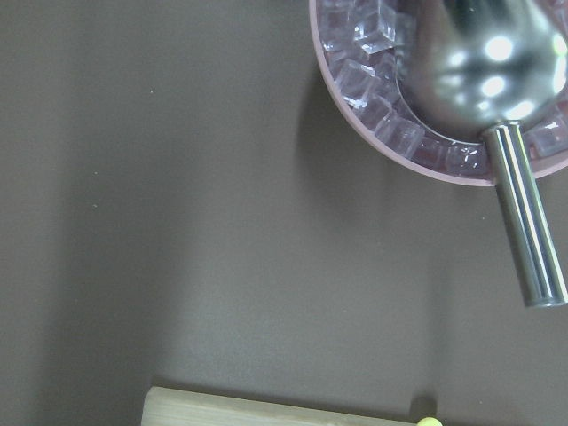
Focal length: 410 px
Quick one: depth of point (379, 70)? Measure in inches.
Roughly 10.2 inches.
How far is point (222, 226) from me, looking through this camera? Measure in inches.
12.6 inches, roughly.
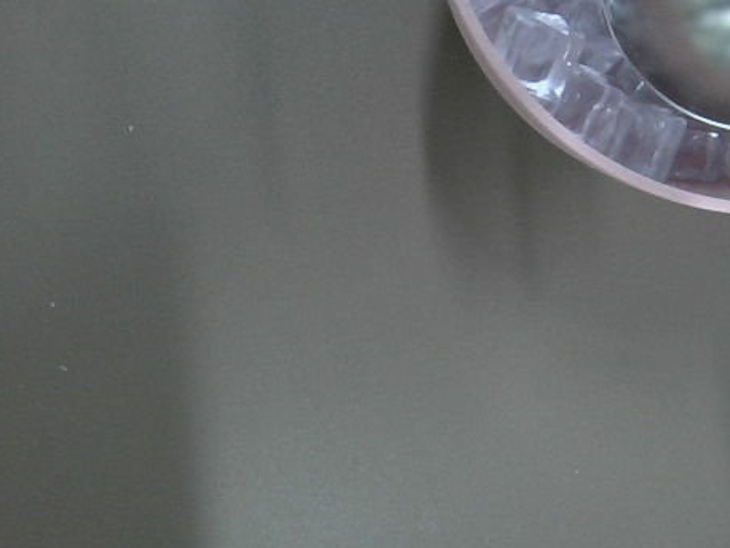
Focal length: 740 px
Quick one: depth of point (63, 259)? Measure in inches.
Roughly 11.5 inches.
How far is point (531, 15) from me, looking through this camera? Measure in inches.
9.1 inches, roughly.
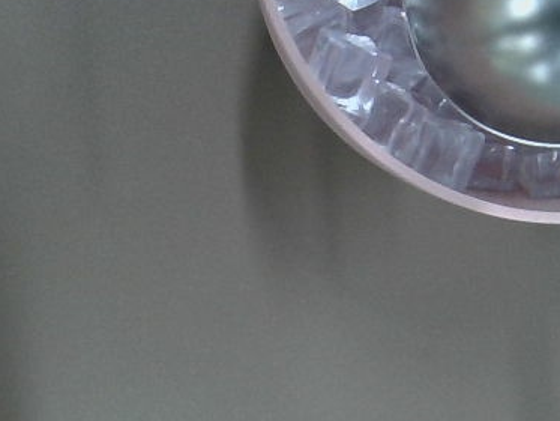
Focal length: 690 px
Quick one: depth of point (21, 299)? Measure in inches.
Roughly 11.2 inches.
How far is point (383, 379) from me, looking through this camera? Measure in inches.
12.3 inches, roughly.
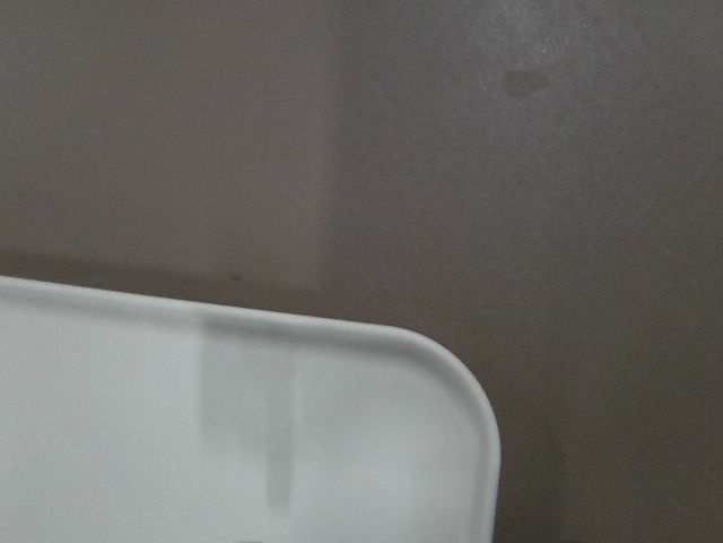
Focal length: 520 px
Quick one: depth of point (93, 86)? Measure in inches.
Roughly 7.8 inches.
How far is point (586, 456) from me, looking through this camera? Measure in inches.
6.1 inches, roughly.
